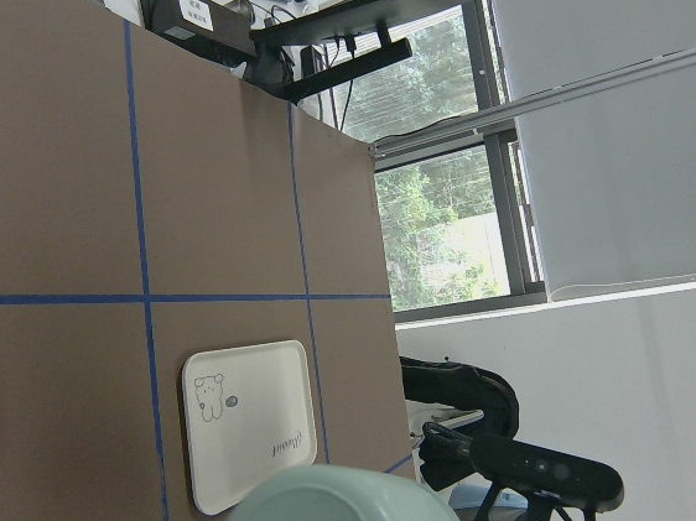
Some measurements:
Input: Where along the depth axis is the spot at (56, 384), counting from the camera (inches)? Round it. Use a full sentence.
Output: Along the camera's viewing axis, the spot at (56, 384) is 25 inches out.
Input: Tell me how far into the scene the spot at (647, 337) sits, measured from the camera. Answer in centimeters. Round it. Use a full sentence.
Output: From where the picture was taken, the spot at (647, 337) is about 200 centimeters away.
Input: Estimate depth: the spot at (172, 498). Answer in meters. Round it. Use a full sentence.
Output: The camera sees the spot at (172, 498) at a depth of 0.75 meters.
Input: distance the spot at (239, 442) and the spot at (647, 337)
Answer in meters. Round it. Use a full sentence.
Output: The real-world distance between the spot at (239, 442) and the spot at (647, 337) is approximately 1.66 meters.
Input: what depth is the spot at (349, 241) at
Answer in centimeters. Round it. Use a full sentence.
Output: Seen from the camera, the spot at (349, 241) lies at a depth of 130 centimeters.
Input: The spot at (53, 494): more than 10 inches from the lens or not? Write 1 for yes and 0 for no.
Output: 1
